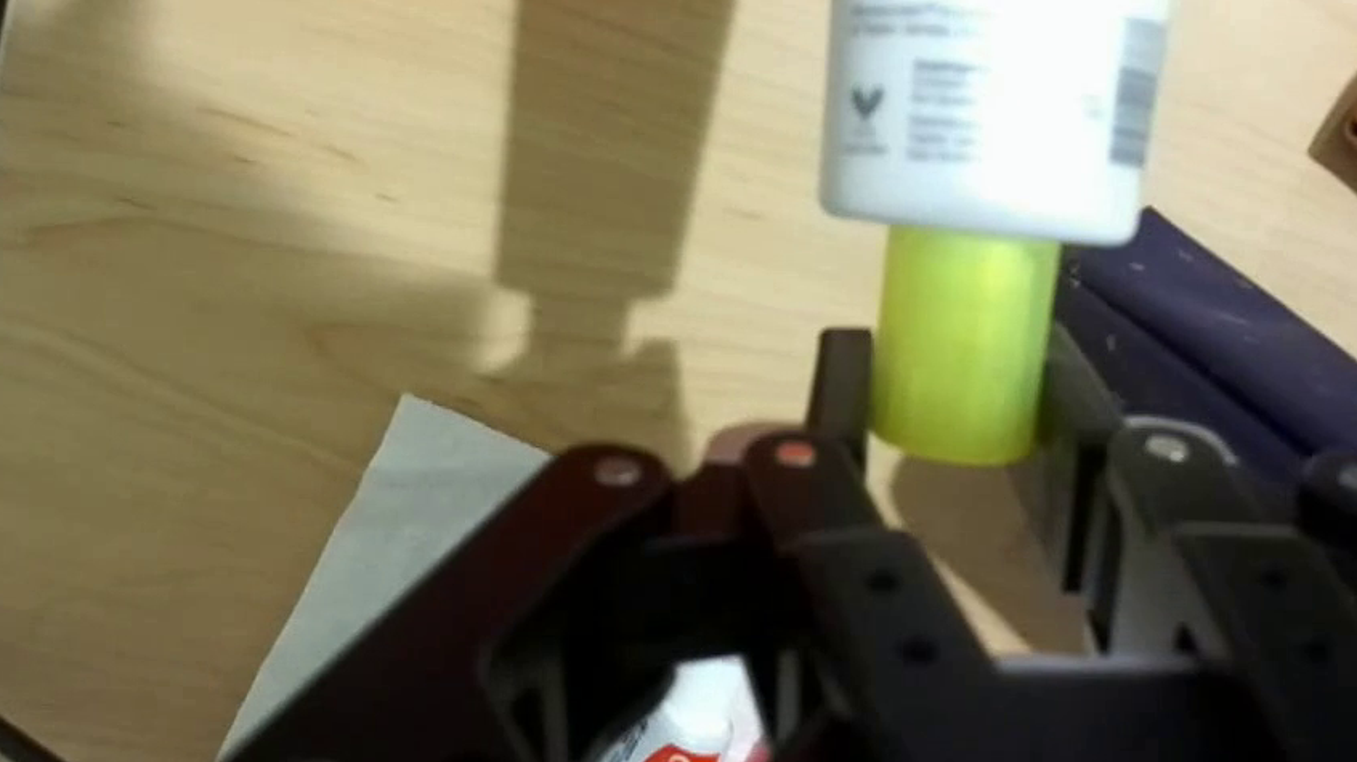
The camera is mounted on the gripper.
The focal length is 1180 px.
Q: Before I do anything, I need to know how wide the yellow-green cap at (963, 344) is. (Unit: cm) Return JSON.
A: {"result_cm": 2.2}
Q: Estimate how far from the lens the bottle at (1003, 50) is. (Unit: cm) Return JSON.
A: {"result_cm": 14.0}
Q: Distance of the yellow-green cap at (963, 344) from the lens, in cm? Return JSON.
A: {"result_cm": 15.1}
